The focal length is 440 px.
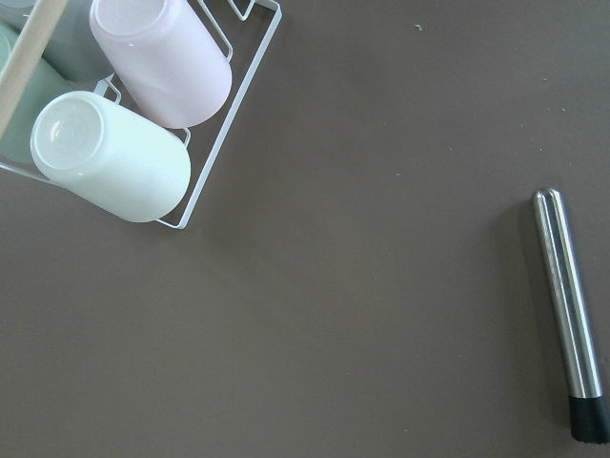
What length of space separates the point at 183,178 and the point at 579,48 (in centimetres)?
36.4

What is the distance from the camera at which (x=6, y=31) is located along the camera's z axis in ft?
0.872

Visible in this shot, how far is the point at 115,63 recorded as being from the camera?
272mm

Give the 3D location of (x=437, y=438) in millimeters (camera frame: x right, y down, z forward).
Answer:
(113, 176, 378)

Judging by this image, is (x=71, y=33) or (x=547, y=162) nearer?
(x=71, y=33)

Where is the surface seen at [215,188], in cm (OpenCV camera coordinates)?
(-8.3, -4.0, 41.1)

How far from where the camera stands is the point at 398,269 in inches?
15.45

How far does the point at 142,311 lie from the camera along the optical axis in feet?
1.336

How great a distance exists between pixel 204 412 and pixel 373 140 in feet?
0.943

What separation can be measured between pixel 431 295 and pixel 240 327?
172 millimetres

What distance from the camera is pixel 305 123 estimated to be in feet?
1.342

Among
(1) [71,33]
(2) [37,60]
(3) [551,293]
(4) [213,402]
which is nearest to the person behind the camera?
(2) [37,60]

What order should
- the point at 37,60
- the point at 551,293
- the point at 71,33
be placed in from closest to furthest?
the point at 37,60 < the point at 71,33 < the point at 551,293

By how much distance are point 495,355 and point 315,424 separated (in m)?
0.166

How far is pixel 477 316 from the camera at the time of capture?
0.384 meters

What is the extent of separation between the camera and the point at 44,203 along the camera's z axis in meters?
0.423

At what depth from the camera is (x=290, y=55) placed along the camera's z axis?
415 mm

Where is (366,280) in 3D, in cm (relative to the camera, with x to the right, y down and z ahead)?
(5.4, 4.3, 39.4)

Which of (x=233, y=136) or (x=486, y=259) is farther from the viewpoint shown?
(x=233, y=136)

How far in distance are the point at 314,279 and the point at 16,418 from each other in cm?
30.5

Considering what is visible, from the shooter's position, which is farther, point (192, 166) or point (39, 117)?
point (192, 166)

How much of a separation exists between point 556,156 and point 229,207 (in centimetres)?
29.5

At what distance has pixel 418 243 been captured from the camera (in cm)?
39.3
